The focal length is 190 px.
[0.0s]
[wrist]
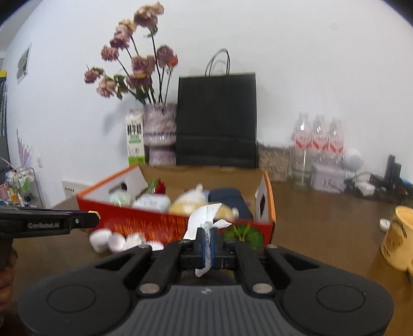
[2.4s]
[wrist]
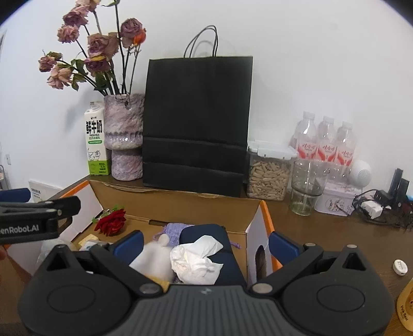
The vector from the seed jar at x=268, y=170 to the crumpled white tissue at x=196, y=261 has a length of 12 in.
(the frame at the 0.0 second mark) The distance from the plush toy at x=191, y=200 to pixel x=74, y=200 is 14 in.
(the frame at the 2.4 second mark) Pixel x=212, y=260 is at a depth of 9 in.
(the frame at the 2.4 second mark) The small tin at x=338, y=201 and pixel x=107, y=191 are 20 in apart.
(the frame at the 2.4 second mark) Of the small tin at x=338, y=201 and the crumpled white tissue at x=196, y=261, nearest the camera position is the crumpled white tissue.
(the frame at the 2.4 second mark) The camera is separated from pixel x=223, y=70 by 14 in.
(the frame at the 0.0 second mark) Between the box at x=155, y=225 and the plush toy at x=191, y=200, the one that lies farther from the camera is the plush toy.
